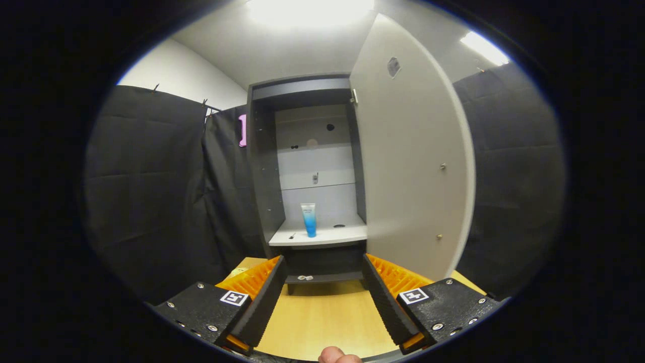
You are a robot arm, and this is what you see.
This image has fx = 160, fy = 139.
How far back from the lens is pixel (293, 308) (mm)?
In camera coordinates, pixel (293, 308) has a depth of 454mm.
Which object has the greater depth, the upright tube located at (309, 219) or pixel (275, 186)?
Given the upright tube located at (309, 219) and pixel (275, 186), the farther one from the lens is pixel (275, 186).
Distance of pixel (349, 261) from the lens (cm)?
In this image, the depth of pixel (349, 261) is roughly 63cm.
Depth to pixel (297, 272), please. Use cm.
Pixel (297, 272) appears at a camera distance of 57cm.
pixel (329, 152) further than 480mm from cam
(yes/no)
Yes.
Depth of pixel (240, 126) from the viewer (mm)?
The z-distance from the camera to pixel (240, 126) is 1058mm.
